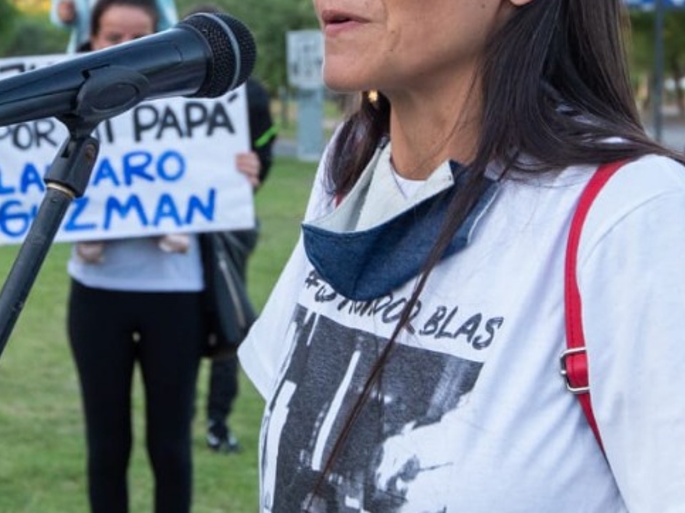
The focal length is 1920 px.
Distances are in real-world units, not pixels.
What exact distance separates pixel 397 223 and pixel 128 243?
4249 millimetres

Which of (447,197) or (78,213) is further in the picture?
(78,213)

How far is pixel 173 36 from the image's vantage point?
7.13 ft

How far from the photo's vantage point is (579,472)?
5.67ft

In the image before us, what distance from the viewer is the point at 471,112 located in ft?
6.28

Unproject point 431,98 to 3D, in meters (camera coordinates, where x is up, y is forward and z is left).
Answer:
(0.16, 1.94, -0.09)

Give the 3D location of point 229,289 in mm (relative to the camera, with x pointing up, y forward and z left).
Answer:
(-105, 6084, 359)

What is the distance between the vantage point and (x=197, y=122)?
6951 mm

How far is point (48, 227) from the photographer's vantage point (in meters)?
2.02

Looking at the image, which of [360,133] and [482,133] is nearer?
[482,133]

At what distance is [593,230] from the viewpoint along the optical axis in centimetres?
173

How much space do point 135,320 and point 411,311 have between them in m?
4.21

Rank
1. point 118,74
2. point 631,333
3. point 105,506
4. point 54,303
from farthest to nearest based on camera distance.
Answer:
point 54,303
point 105,506
point 118,74
point 631,333

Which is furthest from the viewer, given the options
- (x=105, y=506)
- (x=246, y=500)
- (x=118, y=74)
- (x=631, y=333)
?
(x=246, y=500)

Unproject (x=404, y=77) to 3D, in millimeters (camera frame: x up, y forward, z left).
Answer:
(176, 1902, -61)

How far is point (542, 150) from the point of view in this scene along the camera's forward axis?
5.95 ft

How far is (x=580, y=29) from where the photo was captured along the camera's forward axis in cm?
190

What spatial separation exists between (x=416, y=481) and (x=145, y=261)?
433 cm

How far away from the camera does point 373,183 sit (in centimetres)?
208

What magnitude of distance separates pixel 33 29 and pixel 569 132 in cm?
6025

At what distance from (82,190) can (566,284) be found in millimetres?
629

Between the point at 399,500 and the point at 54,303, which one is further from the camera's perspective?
the point at 54,303

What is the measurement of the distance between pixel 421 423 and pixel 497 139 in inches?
11.0
